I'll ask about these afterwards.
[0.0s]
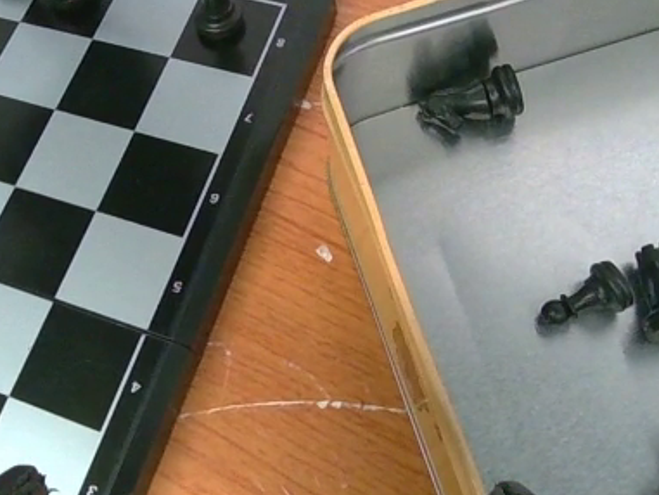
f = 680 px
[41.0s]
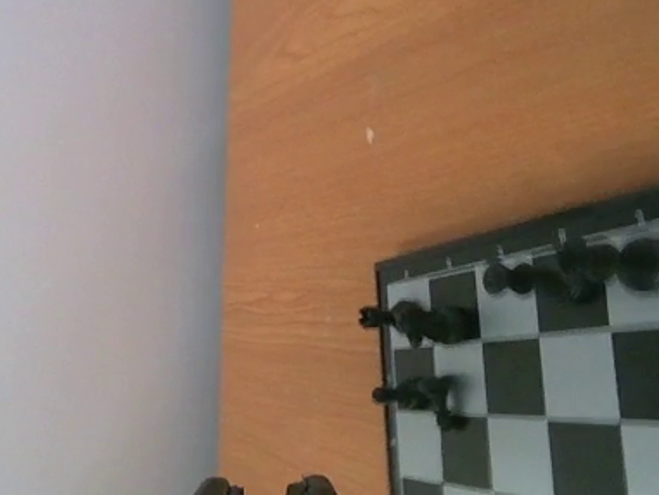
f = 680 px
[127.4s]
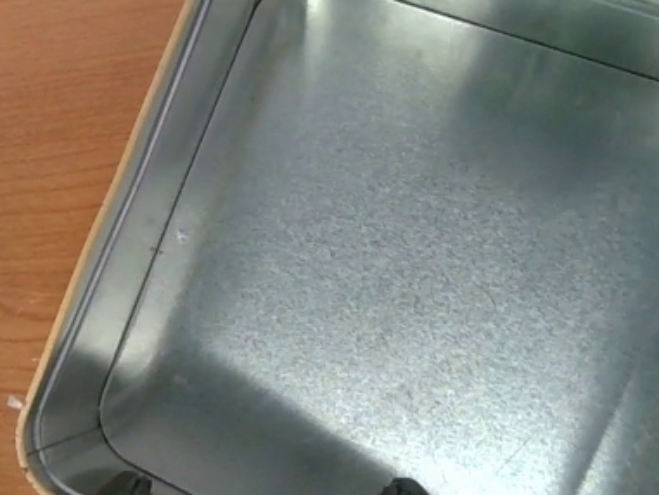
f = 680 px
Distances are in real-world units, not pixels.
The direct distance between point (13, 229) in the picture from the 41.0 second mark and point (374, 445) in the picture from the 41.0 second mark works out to thirty-seven centimetres.
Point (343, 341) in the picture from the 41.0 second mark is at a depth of forty-two centimetres.
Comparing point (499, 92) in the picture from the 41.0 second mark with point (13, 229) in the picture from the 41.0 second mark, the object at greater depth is point (13, 229) in the picture from the 41.0 second mark.
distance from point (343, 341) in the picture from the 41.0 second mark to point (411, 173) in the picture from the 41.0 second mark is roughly eleven centimetres
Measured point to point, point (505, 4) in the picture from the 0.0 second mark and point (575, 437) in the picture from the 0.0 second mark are thirteen centimetres apart.
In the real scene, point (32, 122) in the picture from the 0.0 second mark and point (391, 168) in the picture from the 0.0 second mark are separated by thirteen centimetres, point to point.
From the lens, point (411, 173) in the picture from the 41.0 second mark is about thirty-seven centimetres away.
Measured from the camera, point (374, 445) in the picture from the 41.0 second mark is thirty-eight centimetres away.
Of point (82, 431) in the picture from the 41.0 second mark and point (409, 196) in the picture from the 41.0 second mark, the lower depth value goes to point (409, 196) in the picture from the 41.0 second mark.
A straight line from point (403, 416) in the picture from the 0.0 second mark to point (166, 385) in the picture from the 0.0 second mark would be seven centimetres long.
